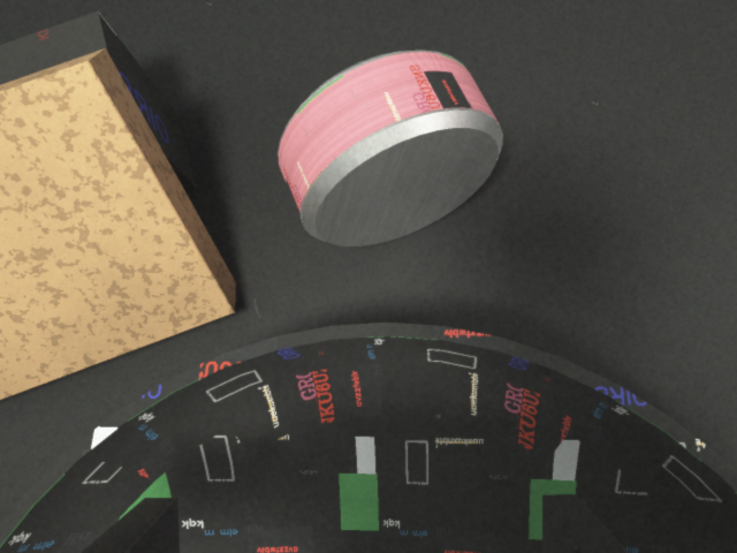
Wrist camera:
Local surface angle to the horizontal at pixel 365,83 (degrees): 6
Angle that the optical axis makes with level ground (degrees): 71
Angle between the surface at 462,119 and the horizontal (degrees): 54
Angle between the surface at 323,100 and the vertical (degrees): 64
